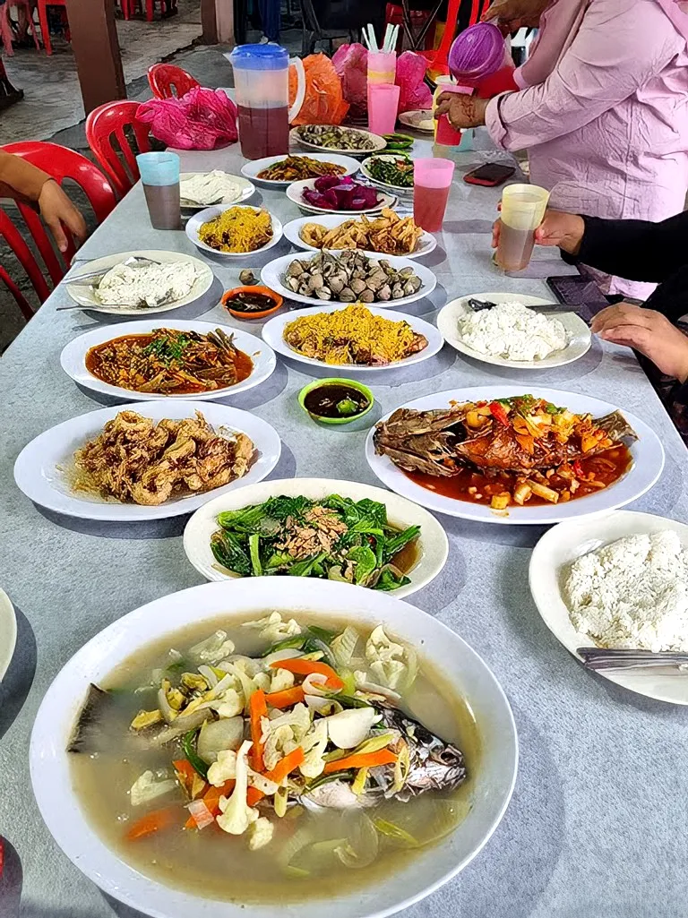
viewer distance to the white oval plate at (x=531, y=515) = 1030 mm
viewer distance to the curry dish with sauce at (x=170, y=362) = 1240 mm
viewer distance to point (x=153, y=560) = 993 mm
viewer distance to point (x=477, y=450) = 1087 mm
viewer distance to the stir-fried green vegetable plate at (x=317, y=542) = 960 mm
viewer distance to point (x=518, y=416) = 1111 mm
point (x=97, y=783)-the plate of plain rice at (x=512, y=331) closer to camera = Point (x=97, y=783)
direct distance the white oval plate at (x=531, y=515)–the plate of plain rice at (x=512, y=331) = 357 mm
